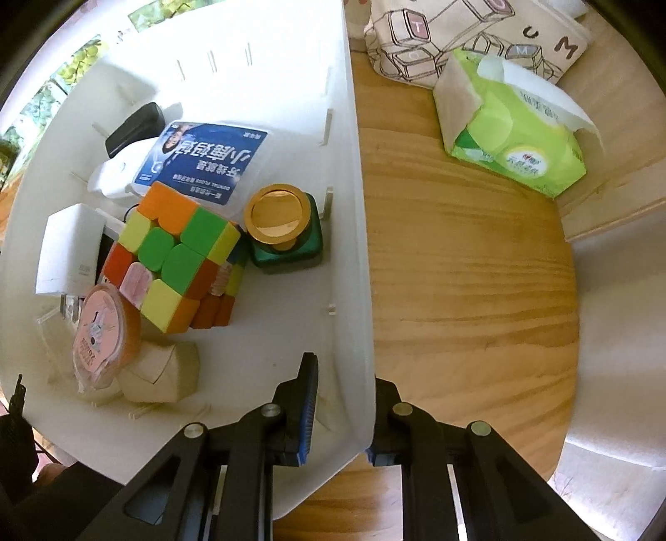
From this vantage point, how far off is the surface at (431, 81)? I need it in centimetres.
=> About 17.9 cm from the camera.
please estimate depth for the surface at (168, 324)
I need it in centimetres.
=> About 9.5 cm.
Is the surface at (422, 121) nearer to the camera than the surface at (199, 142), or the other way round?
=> The surface at (199, 142), it seems.
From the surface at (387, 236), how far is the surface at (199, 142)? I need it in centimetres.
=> Around 14.0 cm, point to point.
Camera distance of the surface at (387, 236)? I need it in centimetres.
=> Maybe 16.9 cm.
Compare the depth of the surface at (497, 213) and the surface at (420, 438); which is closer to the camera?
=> The surface at (420, 438) is the nearer one.
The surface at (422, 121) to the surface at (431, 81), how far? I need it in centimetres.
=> Around 5.9 cm, point to point.
